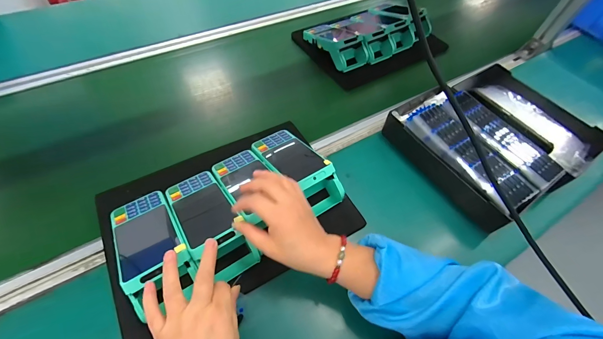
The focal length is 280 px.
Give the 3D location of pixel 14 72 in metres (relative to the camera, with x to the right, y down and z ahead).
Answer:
(-0.646, -0.217, 0.632)

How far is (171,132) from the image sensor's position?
1021 mm

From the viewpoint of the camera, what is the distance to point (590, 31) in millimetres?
813

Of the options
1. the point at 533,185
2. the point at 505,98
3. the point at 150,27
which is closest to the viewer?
the point at 533,185

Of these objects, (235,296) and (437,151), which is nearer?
(235,296)

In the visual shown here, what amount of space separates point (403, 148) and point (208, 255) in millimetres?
381

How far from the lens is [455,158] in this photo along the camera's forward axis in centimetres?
43.9

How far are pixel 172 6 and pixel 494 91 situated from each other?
4.707 ft

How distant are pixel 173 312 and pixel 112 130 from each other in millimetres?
809

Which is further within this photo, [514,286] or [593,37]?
[593,37]

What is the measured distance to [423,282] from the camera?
30.8 cm

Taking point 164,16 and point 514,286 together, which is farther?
point 164,16

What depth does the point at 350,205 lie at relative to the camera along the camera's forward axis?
0.45 m

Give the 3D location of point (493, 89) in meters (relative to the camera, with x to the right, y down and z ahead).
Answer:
(0.403, -0.167, 0.589)

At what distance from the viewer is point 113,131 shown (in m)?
0.89

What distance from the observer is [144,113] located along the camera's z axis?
93.9 cm

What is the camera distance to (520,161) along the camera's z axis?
0.43 m

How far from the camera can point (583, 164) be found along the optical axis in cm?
49.6

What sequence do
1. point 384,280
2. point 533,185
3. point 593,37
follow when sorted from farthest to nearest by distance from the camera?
point 593,37
point 533,185
point 384,280

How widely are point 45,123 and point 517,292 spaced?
105.2cm

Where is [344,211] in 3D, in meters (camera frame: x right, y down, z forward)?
(0.068, 0.066, 0.447)

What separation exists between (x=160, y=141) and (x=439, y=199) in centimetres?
92.8

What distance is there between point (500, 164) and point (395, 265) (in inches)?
10.58
